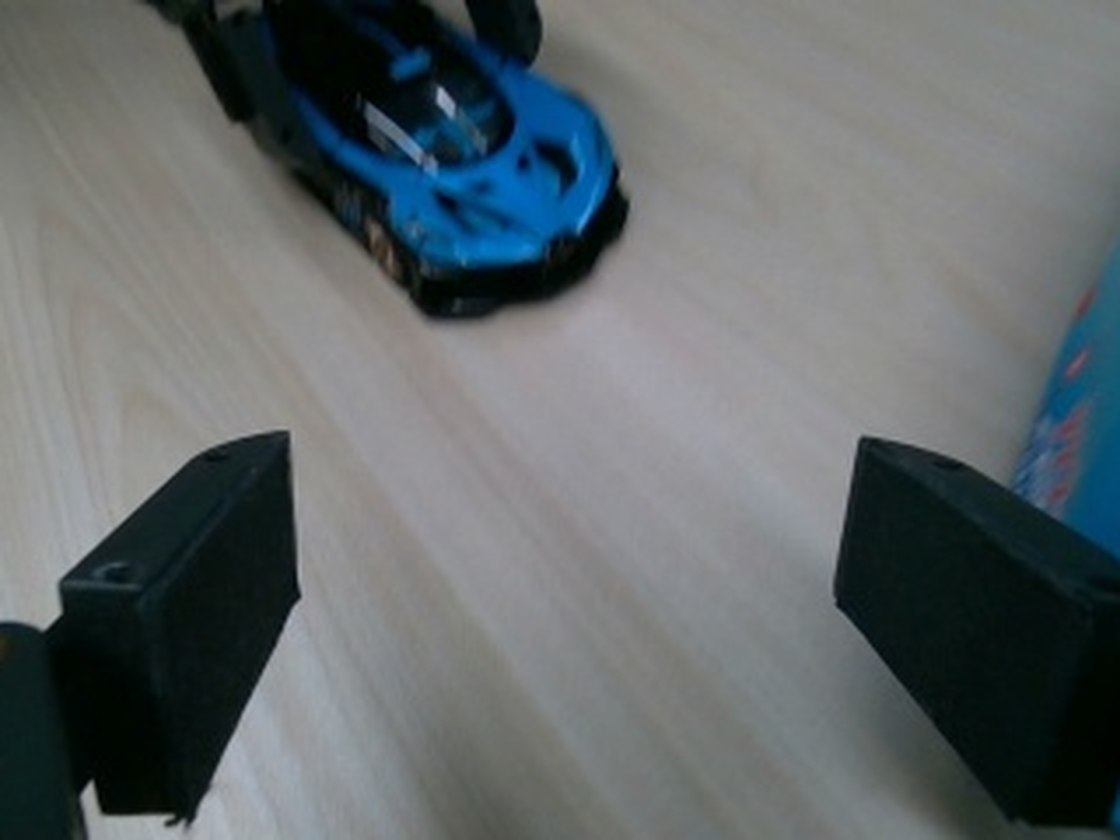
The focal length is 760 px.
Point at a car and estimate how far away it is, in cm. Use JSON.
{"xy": [453, 159], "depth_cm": 19.0}
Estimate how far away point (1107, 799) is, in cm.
6.6
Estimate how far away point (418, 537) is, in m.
0.15
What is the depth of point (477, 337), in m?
0.19
